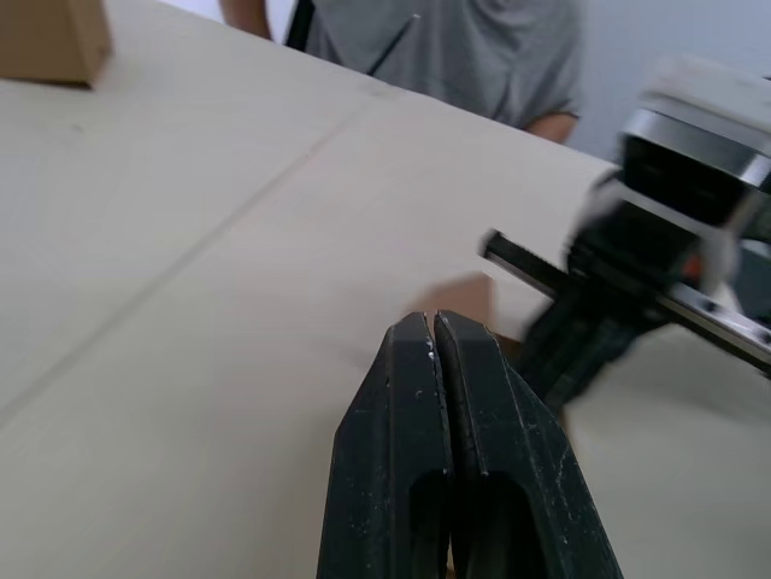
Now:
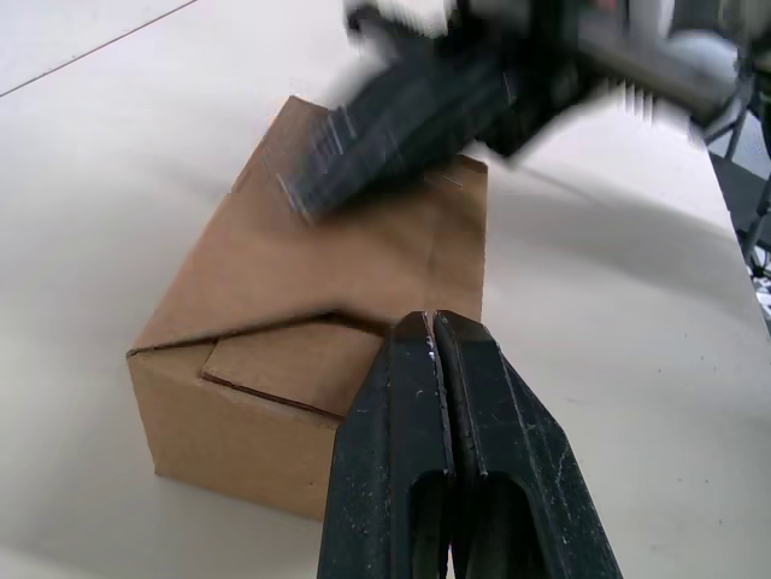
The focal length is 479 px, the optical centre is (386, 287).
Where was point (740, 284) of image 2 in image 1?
out of view
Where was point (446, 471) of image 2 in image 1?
on the gripper
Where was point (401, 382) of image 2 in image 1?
on the gripper
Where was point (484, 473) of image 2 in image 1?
on the gripper
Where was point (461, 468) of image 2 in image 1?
on the gripper
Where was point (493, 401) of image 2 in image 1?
on the gripper
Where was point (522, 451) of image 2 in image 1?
on the gripper
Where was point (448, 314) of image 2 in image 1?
on the gripper
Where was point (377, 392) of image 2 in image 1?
on the gripper
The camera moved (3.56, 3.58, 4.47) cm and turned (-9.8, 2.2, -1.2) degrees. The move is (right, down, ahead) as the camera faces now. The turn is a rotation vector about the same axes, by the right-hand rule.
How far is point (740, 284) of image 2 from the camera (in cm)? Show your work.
Match in image 1: out of view, so can't triangulate
Depth ≈ 27.2 cm
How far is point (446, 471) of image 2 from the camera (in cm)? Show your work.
Match in image 1: it moves with the camera, so can't triangulate
Depth ≈ 5.7 cm
